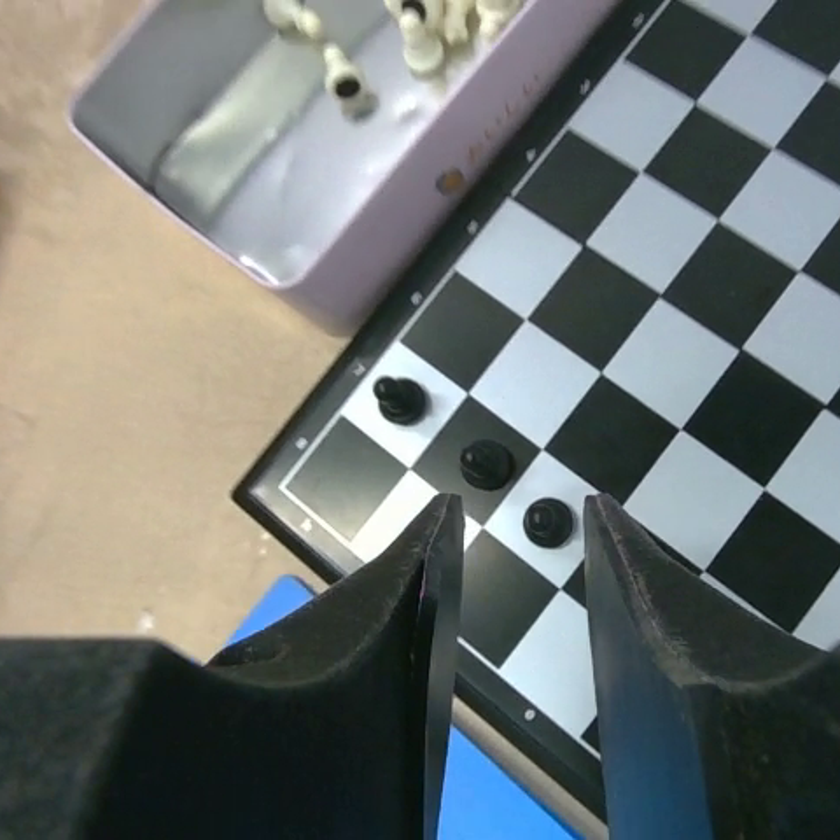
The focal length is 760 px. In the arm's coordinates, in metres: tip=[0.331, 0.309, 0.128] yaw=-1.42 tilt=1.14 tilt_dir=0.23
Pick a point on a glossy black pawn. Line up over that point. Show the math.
Glossy black pawn: at (550, 515)
Going straight down, the gripper lands at: (577, 548)
Error right in the picture: about -0.008 m
Error up in the picture: about 0.010 m
Picture right, in the arm's axes = (cos(yaw), sin(yaw)) = (cos(-1.42), sin(-1.42)) = (0.150, -0.989)
Picture up, in the arm's axes = (-sin(yaw), cos(yaw)) = (0.989, 0.150)
Move = error right * picture right + error up * picture up = -0.008 * (0.150, -0.989) + 0.010 * (0.989, 0.150) = (0.009, 0.009) m
Target = tip + move = (0.331, 0.309) + (0.009, 0.009) = (0.340, 0.318) m
Length of the move = sqrt(0.009^2 + 0.009^2) = 0.013 m
Lined up before moving (within 0.02 m)? 0.013 < 0.02, so yes
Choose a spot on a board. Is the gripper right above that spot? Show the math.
Board: at (828, 296)
Going straight down, the gripper lands at: (577, 548)
Error right in the picture: about 0.082 m
Error up in the picture: about 0.079 m
Picture right, in the arm's axes = (cos(yaw), sin(yaw)) = (cos(-1.42), sin(-1.42)) = (0.150, -0.989)
Picture up, in the arm's axes = (-sin(yaw), cos(yaw)) = (0.989, 0.150)
Move = error right * picture right + error up * picture up = 0.082 * (0.150, -0.989) + 0.079 * (0.989, 0.150) = (0.090, -0.069) m
Target = tip + move = (0.331, 0.309) + (0.090, -0.069) = (0.421, 0.240) m
Length of the move = sqrt(0.090^2 + (-0.069)^2) = 0.113 m
Lined up (within 0.02 m)? 0.113 >= 0.02, so no
